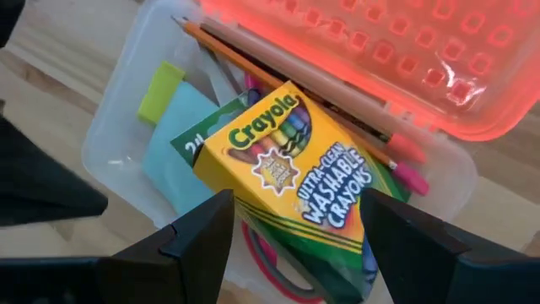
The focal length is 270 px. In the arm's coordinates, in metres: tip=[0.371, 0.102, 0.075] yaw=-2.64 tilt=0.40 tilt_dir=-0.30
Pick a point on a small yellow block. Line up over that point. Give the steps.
Small yellow block: at (161, 91)
Going straight down, the gripper lands at: (306, 192)
Gap right in the picture: about -0.113 m
Gap up in the picture: about 0.055 m
Picture right, in the arm's axes = (cos(yaw), sin(yaw)) = (cos(-2.64), sin(-2.64)) = (-0.877, -0.481)
Picture up, in the arm's axes = (-sin(yaw), cos(yaw)) = (0.481, -0.877)
Move = gap right * picture right + gap up * picture up = -0.113 * (-0.877, -0.481) + 0.055 * (0.481, -0.877) = (0.126, 0.006) m
New position = tip + move = (0.371, 0.102) + (0.126, 0.006) = (0.497, 0.108) m
Length of the move = sqrt(0.126^2 + 0.006^2) = 0.126 m
Lined up before the move (within 0.02 m)? 0.126 >= 0.02, so no
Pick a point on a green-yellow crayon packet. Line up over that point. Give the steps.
Green-yellow crayon packet: at (295, 170)
Going straight down, the gripper lands at: (306, 192)
Gap right in the picture: about -0.006 m
Gap up in the picture: about 0.009 m
Picture right, in the arm's axes = (cos(yaw), sin(yaw)) = (cos(-2.64), sin(-2.64)) = (-0.877, -0.481)
Picture up, in the arm's axes = (-sin(yaw), cos(yaw)) = (0.481, -0.877)
Move = gap right * picture right + gap up * picture up = -0.006 * (-0.877, -0.481) + 0.009 * (0.481, -0.877) = (0.010, -0.005) m
New position = tip + move = (0.371, 0.102) + (0.010, -0.005) = (0.381, 0.097) m
Length of the move = sqrt(0.010^2 + (-0.005)^2) = 0.011 m
Lined up before the move (within 0.02 m)? 0.011 < 0.02, so yes
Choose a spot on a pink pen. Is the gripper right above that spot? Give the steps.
Pink pen: at (405, 172)
Going straight down, the gripper lands at: (306, 192)
Gap right in the picture: about 0.048 m
Gap up in the picture: about 0.004 m
Picture right, in the arm's axes = (cos(yaw), sin(yaw)) = (cos(-2.64), sin(-2.64)) = (-0.877, -0.481)
Picture up, in the arm's axes = (-sin(yaw), cos(yaw)) = (0.481, -0.877)
Move = gap right * picture right + gap up * picture up = 0.048 * (-0.877, -0.481) + 0.004 * (0.481, -0.877) = (-0.040, -0.027) m
New position = tip + move = (0.371, 0.102) + (-0.040, -0.027) = (0.331, 0.075) m
Length of the move = sqrt((-0.040)^2 + (-0.027)^2) = 0.048 m
Lined up (within 0.02 m)? 0.048 >= 0.02, so no
